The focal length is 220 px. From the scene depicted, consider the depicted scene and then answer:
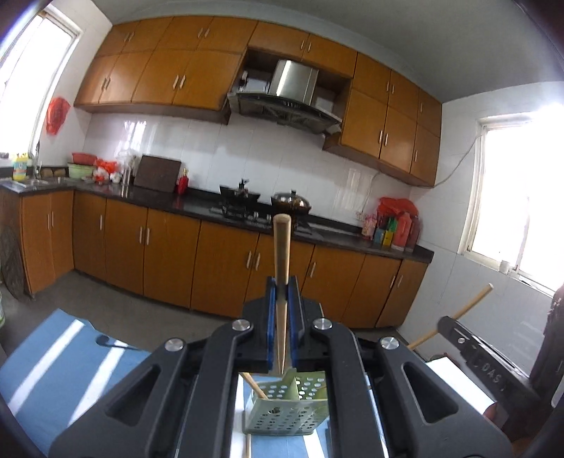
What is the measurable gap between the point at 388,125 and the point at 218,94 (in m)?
1.361

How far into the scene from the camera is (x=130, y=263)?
4.024ft

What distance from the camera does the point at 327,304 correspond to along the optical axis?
1.507m

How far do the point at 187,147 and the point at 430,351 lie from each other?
8.875 ft

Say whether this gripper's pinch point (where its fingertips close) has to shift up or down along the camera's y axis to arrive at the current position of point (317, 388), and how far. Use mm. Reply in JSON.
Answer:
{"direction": "down", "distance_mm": 208}

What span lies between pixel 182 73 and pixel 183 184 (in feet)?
2.999

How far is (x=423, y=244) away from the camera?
1724mm

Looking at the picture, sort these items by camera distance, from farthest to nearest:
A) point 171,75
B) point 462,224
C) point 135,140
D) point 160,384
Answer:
point 135,140 > point 462,224 > point 171,75 > point 160,384

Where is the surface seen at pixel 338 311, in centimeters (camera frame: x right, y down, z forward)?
(43.7, 62.0, 153.6)

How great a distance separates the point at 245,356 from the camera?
0.063 m

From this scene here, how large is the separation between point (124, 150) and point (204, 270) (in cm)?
137.9

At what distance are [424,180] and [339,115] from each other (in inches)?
38.69

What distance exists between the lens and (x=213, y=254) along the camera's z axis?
130.5cm

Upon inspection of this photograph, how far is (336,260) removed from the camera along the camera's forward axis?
143.6 cm

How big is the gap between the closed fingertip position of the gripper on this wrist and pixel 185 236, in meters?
1.270

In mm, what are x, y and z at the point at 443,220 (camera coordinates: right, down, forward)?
(1431, -86, 1525)

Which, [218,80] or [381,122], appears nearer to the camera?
[218,80]

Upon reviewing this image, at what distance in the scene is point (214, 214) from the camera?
131.8cm

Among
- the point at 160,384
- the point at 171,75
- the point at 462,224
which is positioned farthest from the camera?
the point at 462,224

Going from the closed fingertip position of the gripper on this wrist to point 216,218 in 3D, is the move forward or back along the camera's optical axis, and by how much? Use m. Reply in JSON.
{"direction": "forward", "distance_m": 1.132}

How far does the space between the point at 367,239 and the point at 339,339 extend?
78.36 inches

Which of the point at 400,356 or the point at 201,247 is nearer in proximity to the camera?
the point at 400,356

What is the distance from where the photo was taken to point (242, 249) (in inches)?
52.24

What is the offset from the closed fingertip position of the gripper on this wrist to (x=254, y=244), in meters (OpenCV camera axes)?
(-0.167, 0.055, 1.201)

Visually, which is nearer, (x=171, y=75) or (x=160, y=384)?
(x=160, y=384)

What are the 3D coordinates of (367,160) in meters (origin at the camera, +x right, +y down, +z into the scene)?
(0.733, -0.597, 1.678)

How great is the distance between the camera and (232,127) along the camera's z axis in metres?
1.671
